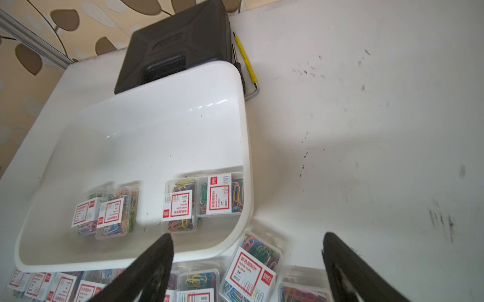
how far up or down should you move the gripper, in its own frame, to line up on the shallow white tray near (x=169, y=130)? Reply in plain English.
It's 3.0 cm down in the gripper's frame.
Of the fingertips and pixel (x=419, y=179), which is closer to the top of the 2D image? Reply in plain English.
Pixel (x=419, y=179) is nearer the top of the 2D image than the fingertips.
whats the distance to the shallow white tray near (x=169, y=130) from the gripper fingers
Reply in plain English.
Around 29.0 cm, I'd say.
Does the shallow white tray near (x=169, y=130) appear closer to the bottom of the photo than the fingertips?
No.
